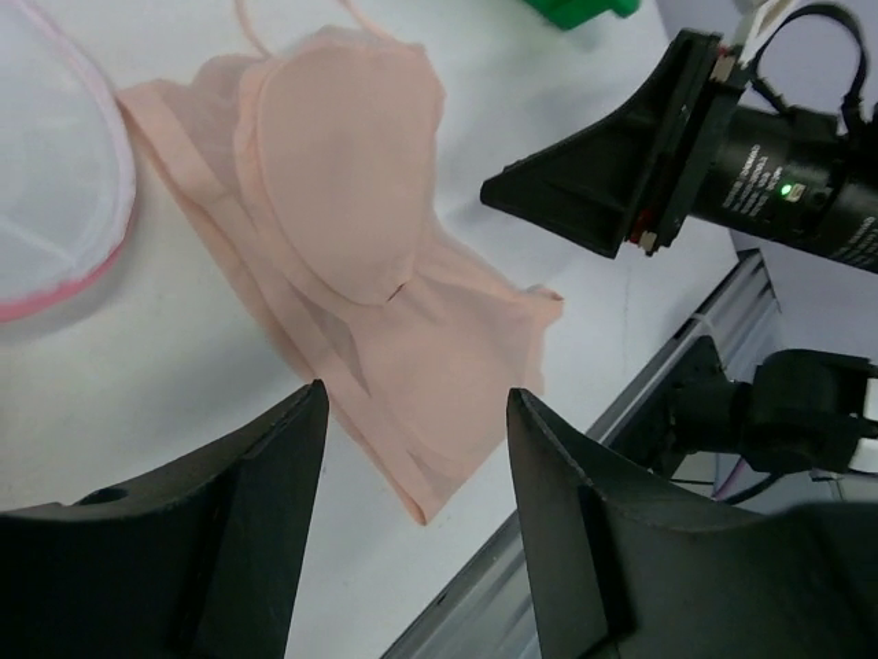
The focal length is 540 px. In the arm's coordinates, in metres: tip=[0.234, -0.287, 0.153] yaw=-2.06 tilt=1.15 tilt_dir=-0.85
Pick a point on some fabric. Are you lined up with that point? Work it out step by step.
Fabric: pixel (297, 161)
Where the gripper would land if lowered vertically: (237, 400)
Error right in the picture ≈ 0.009 m
Error up in the picture ≈ 0.115 m
Picture right, in the arm's axes = (cos(yaw), sin(yaw)) = (cos(-2.06), sin(-2.06)) = (-0.470, -0.883)
Picture up, in the arm's axes = (-sin(yaw), cos(yaw)) = (0.883, -0.470)
Move = error right × picture right + error up × picture up = 0.009 × (-0.470, -0.883) + 0.115 × (0.883, -0.470) = (0.097, -0.062) m
New position = tip + move = (0.234, -0.287) + (0.097, -0.062) = (0.331, -0.349) m
Distance to move = √(0.097² + (-0.062)²) = 0.115 m
Lined up (within 0.02 m)? 0.115 ≥ 0.02, so no
